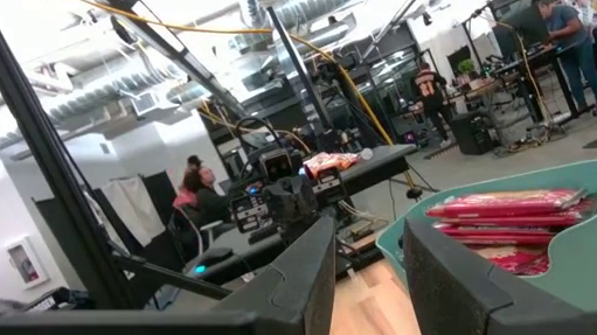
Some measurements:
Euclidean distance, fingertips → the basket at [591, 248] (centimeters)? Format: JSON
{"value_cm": 30.5}
